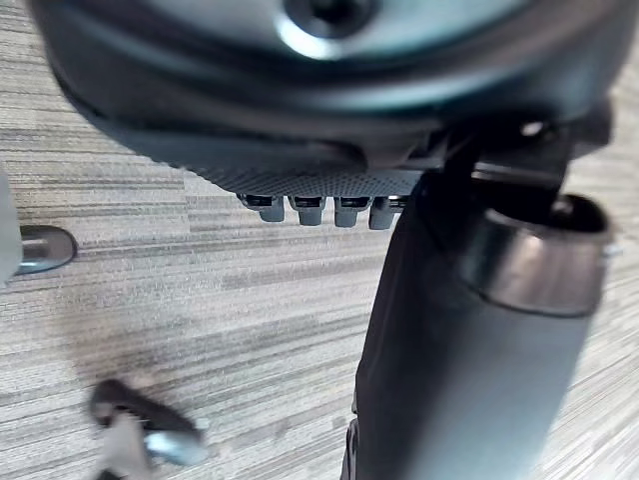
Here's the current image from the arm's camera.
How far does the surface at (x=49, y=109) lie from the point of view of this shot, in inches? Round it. 18 inches.
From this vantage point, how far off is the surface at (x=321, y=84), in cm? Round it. 5 centimetres.
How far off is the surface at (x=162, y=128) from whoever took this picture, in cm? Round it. 5 centimetres.
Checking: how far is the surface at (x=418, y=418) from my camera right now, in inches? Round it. 2 inches.
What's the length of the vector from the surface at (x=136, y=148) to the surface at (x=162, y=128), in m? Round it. 0.01 metres.
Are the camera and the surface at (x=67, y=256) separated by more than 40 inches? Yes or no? No.
